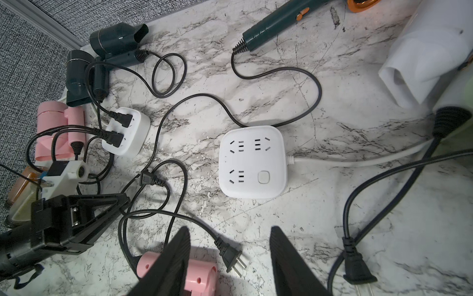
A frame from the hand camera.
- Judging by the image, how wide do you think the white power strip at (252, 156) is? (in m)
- 0.099 metres
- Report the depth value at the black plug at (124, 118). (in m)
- 0.356 metres
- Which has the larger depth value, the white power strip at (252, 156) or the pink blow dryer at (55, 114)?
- the pink blow dryer
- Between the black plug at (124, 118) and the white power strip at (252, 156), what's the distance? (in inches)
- 11.5 inches
